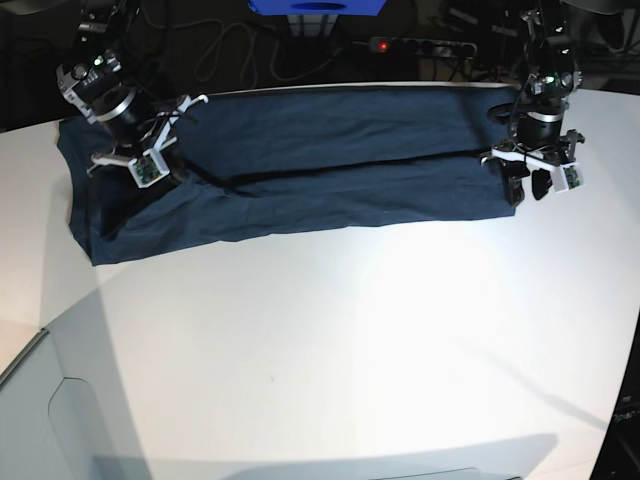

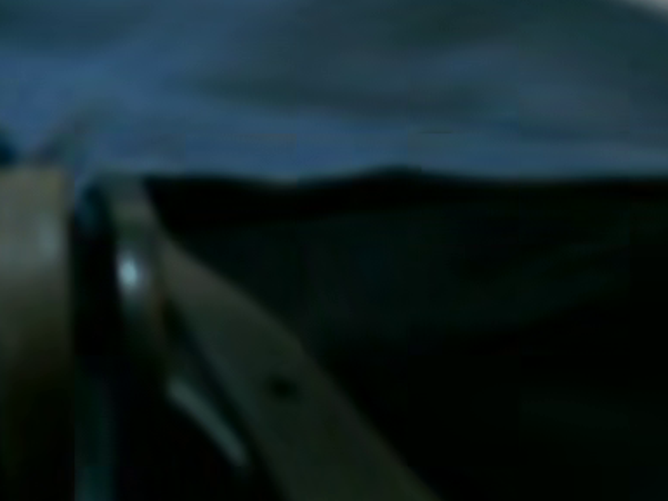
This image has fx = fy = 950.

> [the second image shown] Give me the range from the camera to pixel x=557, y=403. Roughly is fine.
About 20 centimeters
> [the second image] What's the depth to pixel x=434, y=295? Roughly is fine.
About 19 centimeters
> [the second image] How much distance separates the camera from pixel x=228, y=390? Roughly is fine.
About 8 centimeters
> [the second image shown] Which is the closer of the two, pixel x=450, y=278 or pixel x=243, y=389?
Pixel x=243, y=389
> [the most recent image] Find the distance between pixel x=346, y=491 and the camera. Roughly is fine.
About 7 centimeters
